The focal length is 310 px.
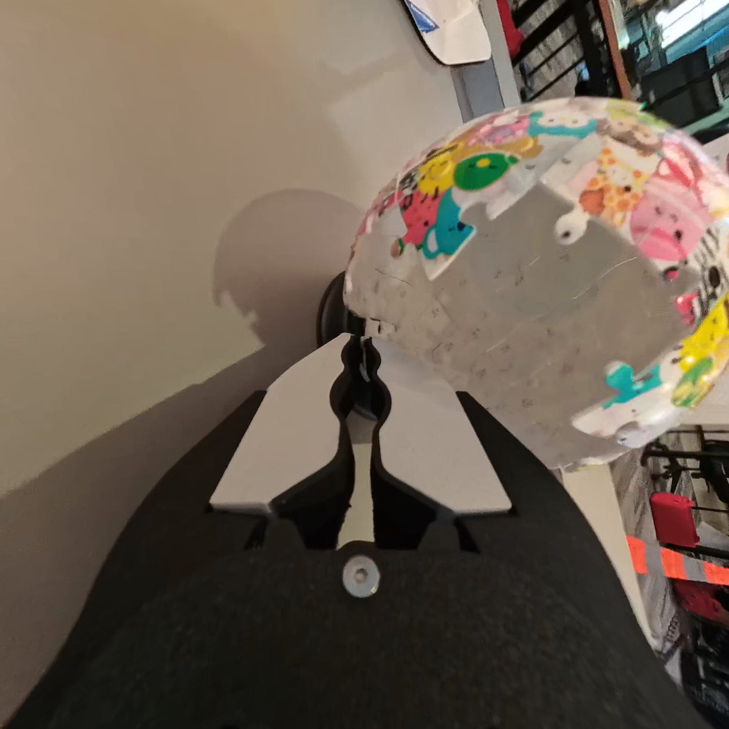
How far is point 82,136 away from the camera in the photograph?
0.337ft

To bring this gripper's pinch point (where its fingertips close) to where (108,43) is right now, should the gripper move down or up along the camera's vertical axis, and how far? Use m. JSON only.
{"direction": "up", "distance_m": 0.107}

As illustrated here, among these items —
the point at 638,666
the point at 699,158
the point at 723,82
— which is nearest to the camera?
the point at 638,666

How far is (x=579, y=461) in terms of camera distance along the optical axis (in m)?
0.087

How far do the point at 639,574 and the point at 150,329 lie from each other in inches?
154.15

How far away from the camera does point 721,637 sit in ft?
10.128

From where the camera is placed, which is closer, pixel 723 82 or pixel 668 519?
pixel 723 82

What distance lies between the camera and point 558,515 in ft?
0.204

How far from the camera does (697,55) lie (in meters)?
1.771

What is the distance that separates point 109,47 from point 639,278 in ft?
0.607

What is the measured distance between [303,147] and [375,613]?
19.4 centimetres

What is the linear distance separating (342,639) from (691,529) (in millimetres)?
4594

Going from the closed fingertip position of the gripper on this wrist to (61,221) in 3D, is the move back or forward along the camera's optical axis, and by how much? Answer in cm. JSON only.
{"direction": "back", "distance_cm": 4.7}

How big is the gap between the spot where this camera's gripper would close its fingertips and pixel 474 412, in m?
0.069

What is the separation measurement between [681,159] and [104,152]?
16.5cm

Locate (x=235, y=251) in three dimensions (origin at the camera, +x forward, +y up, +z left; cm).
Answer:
(13.0, 4.8, 5.5)

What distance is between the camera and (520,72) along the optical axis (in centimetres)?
257.5

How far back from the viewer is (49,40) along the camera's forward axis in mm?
101

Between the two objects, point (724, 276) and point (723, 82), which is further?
point (723, 82)

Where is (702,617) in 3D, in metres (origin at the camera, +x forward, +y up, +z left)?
(3.227, -2.666, -3.572)

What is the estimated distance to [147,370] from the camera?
4.12 inches

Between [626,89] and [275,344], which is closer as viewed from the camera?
[275,344]

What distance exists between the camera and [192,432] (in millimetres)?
110

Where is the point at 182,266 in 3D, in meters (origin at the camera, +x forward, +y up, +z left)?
(0.117, 0.037, 0.069)

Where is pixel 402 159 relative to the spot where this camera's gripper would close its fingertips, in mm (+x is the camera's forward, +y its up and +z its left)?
(75, 136, -27)

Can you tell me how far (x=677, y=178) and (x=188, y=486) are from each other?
4.74 inches

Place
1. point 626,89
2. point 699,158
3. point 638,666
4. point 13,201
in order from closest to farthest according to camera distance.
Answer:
point 638,666 < point 699,158 < point 13,201 < point 626,89
